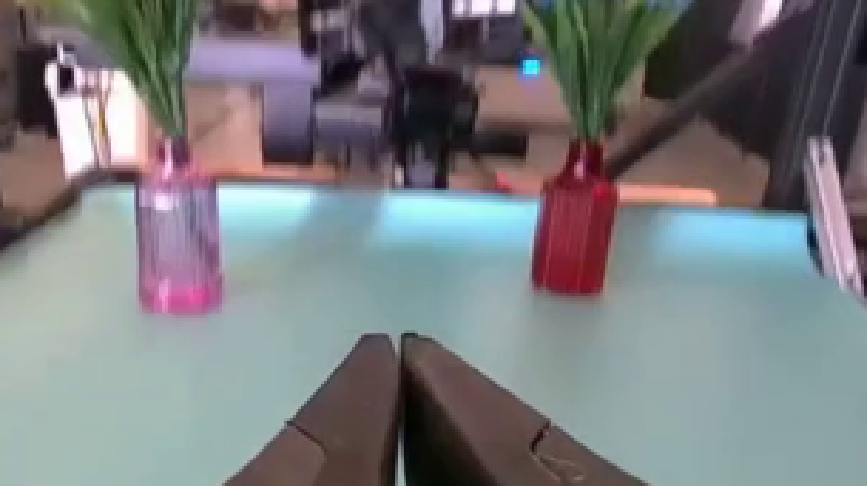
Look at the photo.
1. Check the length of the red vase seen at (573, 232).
0.121 metres
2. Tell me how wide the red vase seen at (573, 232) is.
0.057 metres
